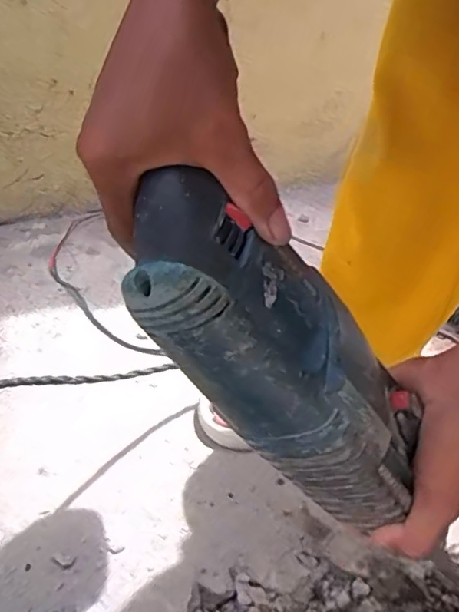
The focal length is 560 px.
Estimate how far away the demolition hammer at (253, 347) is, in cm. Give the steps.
Opposite edges: (135, 197), (410, 498)
Real size across the view ≈ 22.0 cm
Size in the image = √((410 - 135)² + (498 - 197)²) = 408 px
Depth = focal length × real size / size in the image = 560 × 22.0 / 408 = 30.2 cm
